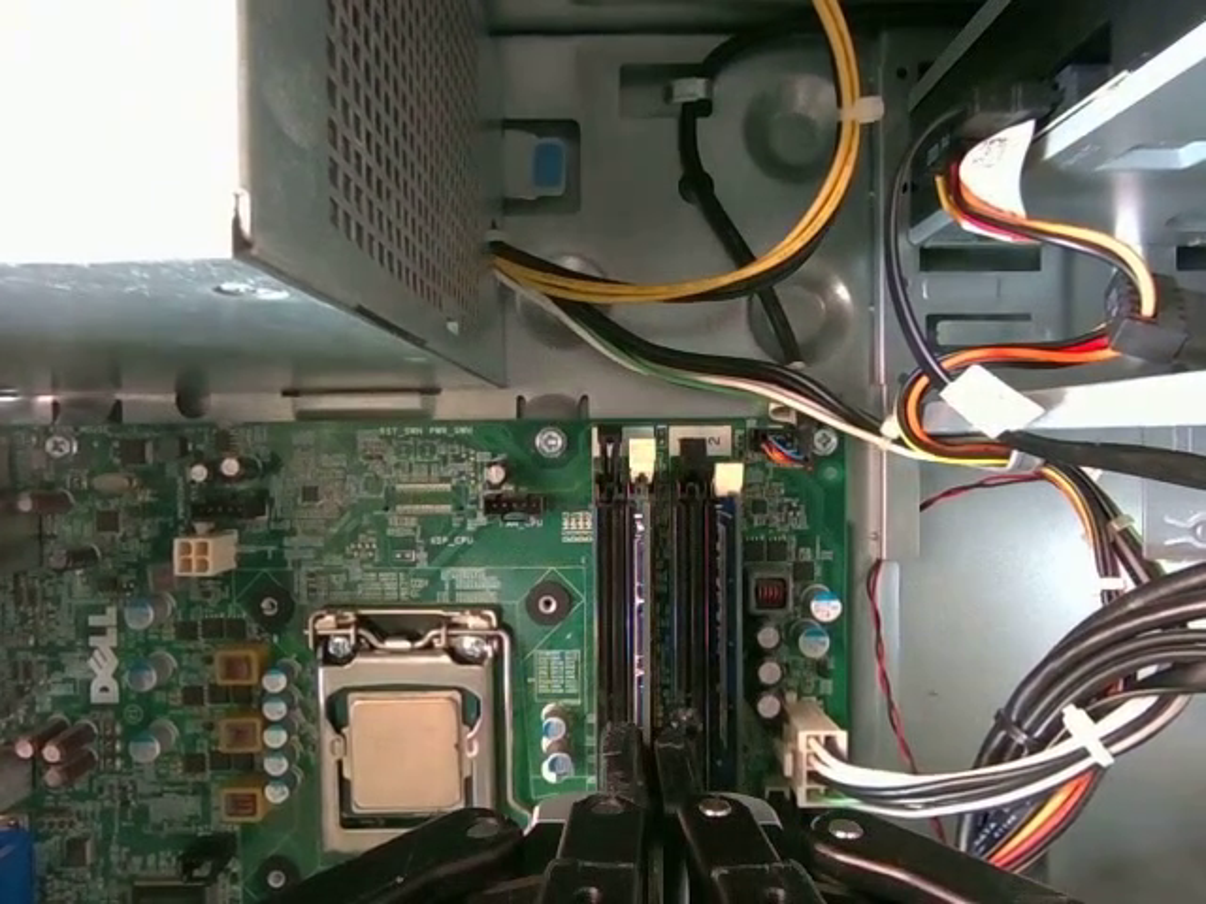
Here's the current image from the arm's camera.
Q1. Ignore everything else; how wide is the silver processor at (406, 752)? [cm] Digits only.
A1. 3.1

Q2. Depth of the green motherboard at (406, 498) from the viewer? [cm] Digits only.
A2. 20.0

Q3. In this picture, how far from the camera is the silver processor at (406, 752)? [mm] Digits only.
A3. 195

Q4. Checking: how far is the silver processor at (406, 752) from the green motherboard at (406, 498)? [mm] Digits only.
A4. 67

